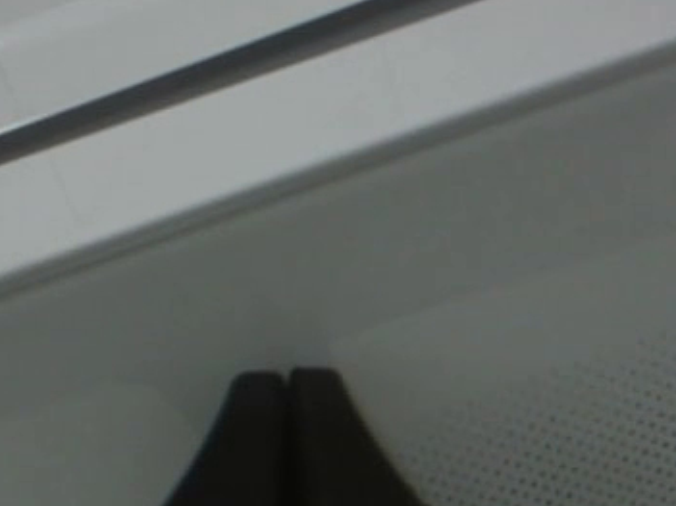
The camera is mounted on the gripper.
Operator: Tell me the distance from the viewpoint to the spot at column 320, row 387. Roughly is fine. Don't use digits.
Robot: four inches
Operator: Can you tell how far the spot at column 232, row 495 is from the camera? Roughly is fine. Don't use digits.
Robot: three inches
Operator: Depth reading at the spot at column 318, row 480? Roughly is fine. Don't use digits.
Robot: four inches
Operator: Let me know whether the spot at column 237, row 499 is farther from the camera than 2 inches.
Robot: yes
Operator: distance camera the spot at column 284, row 458
Roughly is fine. Don't use digits.
Robot: four inches
